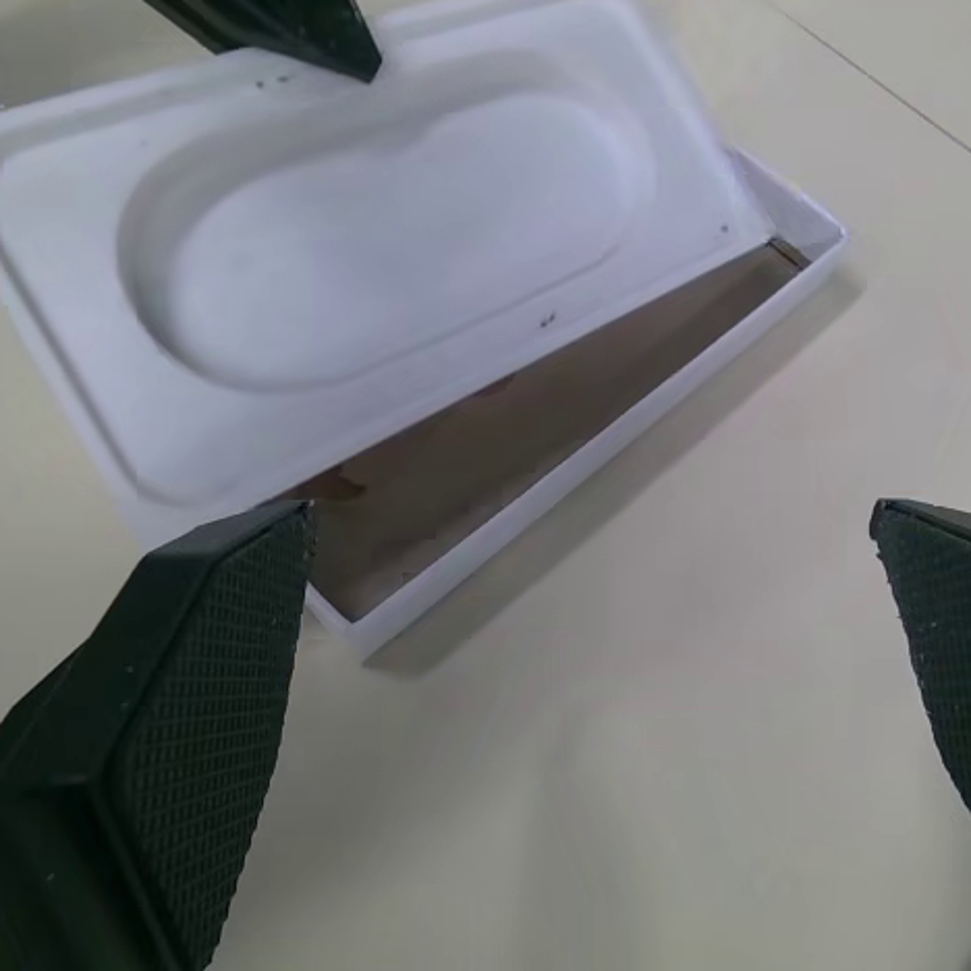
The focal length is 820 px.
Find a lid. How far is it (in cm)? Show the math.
Location: (260, 260)
Opposite edges: (275, 57), (453, 401)
Size in pixels = sqrt((453 - 275)**2 + (401 - 57)**2) = 387 px
Physical size ~ 7.4 cm
Distance from the camera = focal length * physical size / size in pixels = 820 * 7.4 / 387 = 15.7 cm
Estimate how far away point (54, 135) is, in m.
0.138
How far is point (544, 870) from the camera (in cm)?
14.7
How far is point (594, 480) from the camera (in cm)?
18.5
